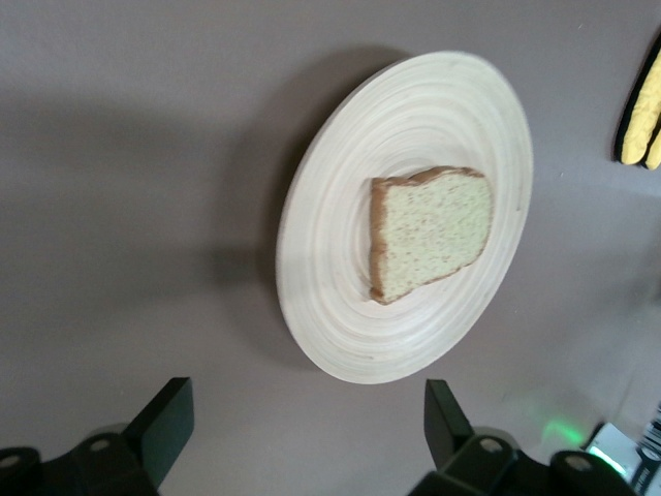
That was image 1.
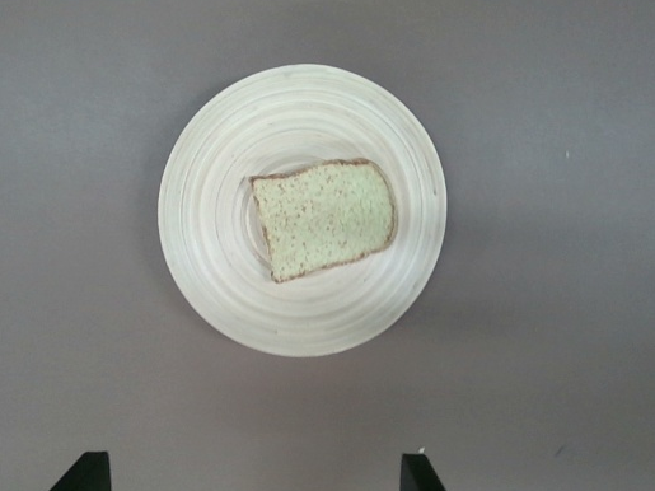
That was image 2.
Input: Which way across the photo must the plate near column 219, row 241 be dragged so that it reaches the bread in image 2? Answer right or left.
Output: right
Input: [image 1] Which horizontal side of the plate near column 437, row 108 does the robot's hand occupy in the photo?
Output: left
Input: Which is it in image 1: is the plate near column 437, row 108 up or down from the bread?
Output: up
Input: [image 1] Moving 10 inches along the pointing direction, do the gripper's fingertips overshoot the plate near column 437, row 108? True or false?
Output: true
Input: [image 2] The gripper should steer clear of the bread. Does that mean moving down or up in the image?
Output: down
